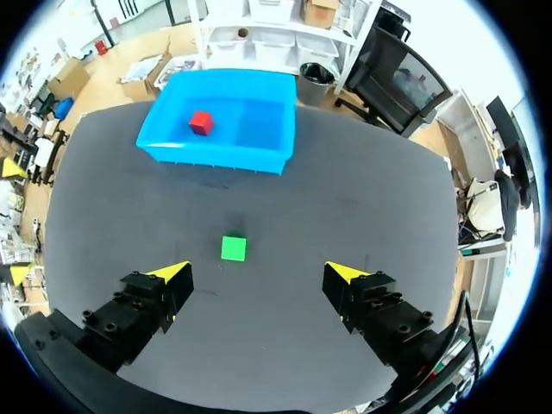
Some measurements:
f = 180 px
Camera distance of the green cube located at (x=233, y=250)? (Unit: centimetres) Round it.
Depth: 22 centimetres.
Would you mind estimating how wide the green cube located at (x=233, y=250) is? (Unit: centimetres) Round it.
Just about 3 centimetres.
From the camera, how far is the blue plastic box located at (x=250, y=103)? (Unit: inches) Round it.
Estimated at 12 inches.
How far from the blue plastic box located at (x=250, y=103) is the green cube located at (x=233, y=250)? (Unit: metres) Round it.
Estimated: 0.26 metres.
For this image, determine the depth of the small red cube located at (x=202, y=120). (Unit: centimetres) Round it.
That's 26 centimetres.
